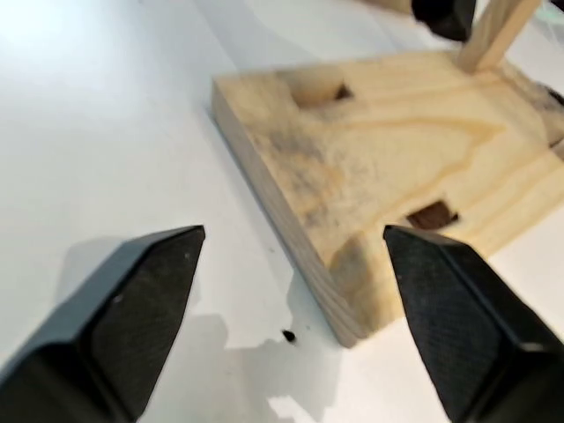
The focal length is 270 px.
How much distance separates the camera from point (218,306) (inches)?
Roughly 4 inches.
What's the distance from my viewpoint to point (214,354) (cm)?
Roughly 10 centimeters.
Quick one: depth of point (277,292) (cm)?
Roughly 12 centimeters.
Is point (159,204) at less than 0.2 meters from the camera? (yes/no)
Yes.
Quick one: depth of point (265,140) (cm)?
Roughly 13 centimeters.
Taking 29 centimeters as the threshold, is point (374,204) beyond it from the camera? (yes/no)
No.
